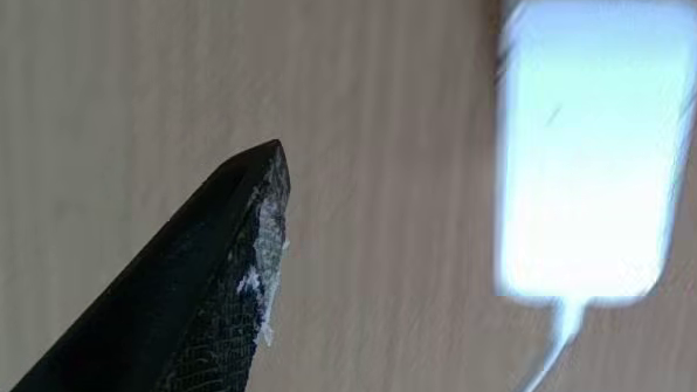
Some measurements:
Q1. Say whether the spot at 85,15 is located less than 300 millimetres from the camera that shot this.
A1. Yes.

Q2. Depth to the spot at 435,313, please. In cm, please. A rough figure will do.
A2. 21 centimetres.

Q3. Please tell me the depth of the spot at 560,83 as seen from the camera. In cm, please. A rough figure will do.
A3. The camera is 12 centimetres from the spot at 560,83.

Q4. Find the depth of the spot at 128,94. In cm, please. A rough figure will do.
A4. Its depth is about 22 centimetres.

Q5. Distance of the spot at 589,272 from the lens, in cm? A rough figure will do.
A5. Somewhere near 14 centimetres.

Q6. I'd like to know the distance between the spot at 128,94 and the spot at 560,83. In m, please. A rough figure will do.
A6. Approximately 0.13 metres.

